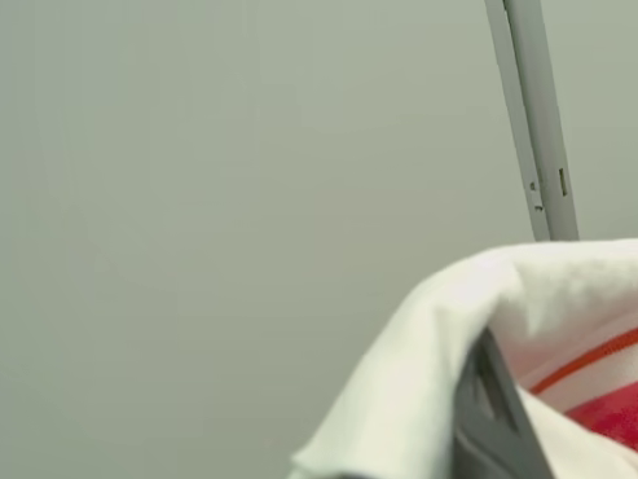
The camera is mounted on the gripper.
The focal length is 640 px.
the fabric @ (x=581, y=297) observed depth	113 mm
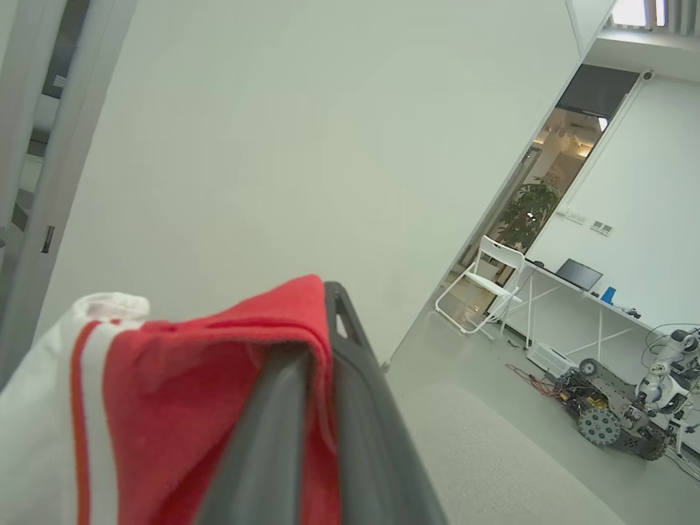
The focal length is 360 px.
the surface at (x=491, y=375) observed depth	2602 mm
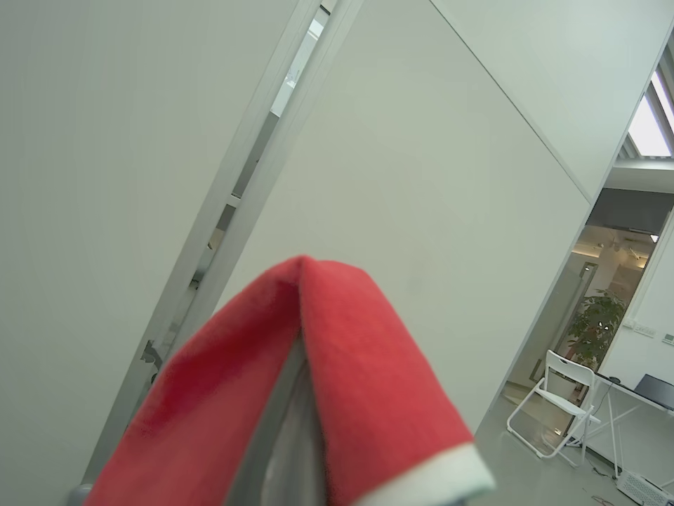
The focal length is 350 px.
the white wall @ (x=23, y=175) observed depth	409 mm
